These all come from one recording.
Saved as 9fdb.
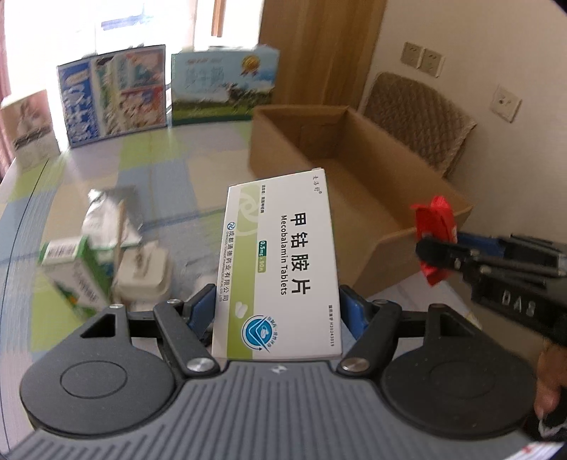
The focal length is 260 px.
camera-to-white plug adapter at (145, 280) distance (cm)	24.5
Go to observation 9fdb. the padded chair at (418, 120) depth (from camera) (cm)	71.0
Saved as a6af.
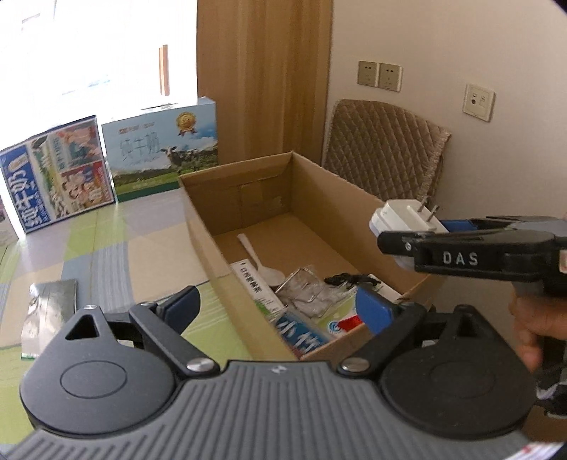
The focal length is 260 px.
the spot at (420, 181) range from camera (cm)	62.2
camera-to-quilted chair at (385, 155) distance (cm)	70.0
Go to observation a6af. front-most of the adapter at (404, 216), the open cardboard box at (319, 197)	adapter
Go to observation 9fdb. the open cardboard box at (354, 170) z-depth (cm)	52.4
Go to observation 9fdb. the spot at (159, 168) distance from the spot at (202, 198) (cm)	13.1
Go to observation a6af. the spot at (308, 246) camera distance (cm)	43.8
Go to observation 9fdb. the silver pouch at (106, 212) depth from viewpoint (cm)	28.5
